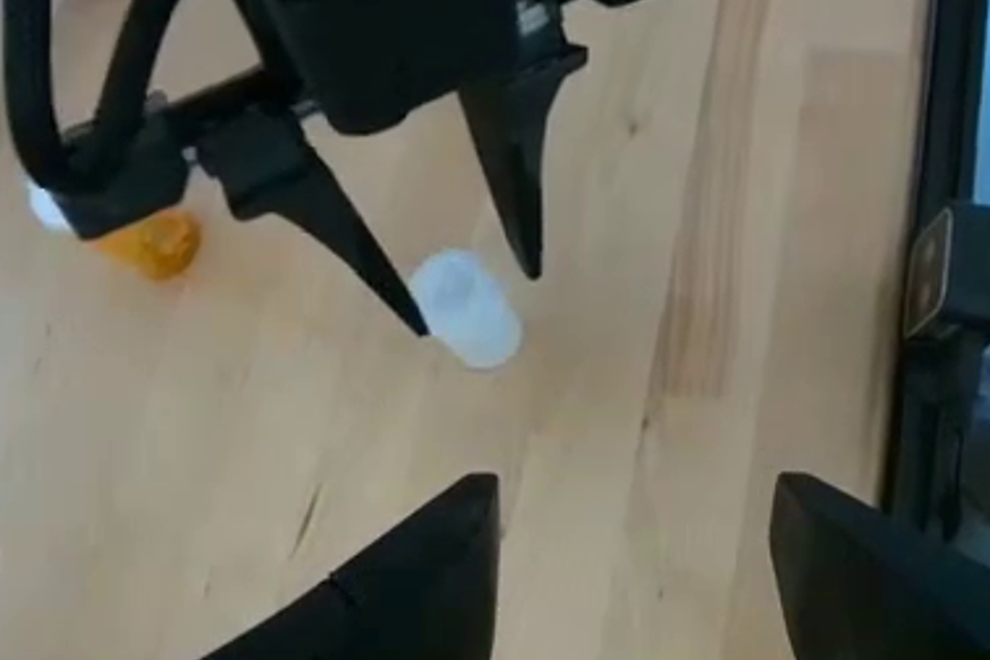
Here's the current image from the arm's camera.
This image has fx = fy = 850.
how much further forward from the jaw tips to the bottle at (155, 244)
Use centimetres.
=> Ignoring sideways offset, the bottle at (155, 244) is ahead of the fingertips along the approach axis by 30.5 cm.
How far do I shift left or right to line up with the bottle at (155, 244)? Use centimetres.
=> The side offset from the fingertips to the bottle at (155, 244) works out to 20.3 cm left.
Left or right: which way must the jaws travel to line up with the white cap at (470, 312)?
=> To bring the tool in line with the white cap at (470, 312), nudge it left.
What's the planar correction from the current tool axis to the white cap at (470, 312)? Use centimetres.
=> To center the white cap at (470, 312) on the tool axis, the gripper moves 4.4 cm left and 3.6 cm down.
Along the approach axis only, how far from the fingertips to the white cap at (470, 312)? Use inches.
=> Ignoring sideways offset, the white cap at (470, 312) is ahead of the fingertips along the approach axis by 8.9 in.
